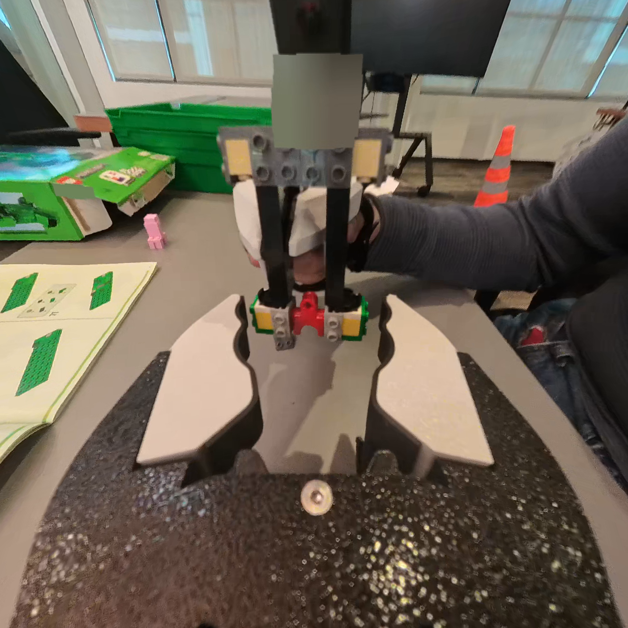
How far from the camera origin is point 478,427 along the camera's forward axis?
6.6 cm

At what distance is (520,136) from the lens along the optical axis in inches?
135.15

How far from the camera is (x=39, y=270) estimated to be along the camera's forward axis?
305 mm

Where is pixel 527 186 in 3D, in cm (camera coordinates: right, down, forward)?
(236.8, -141.0, 292.4)

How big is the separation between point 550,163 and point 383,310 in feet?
17.38

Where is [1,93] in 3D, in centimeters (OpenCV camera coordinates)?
(-107.8, -76.0, 90.9)

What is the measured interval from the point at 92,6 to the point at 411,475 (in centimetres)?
475.6

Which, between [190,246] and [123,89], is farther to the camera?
[123,89]

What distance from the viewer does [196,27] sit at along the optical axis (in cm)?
283.9

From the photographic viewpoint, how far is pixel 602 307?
23.8 centimetres

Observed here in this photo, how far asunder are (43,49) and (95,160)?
4117mm

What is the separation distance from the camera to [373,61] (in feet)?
6.85

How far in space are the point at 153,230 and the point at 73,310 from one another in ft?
0.47

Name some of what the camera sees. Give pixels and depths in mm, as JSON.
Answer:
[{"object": "half-built lego assembly", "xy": [305, 237], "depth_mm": 104}, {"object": "grey table", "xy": [203, 224], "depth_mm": 419}]

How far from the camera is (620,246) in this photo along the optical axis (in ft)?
0.82

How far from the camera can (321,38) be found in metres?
0.15

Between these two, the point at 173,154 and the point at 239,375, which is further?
the point at 173,154

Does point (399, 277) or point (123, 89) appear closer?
point (399, 277)
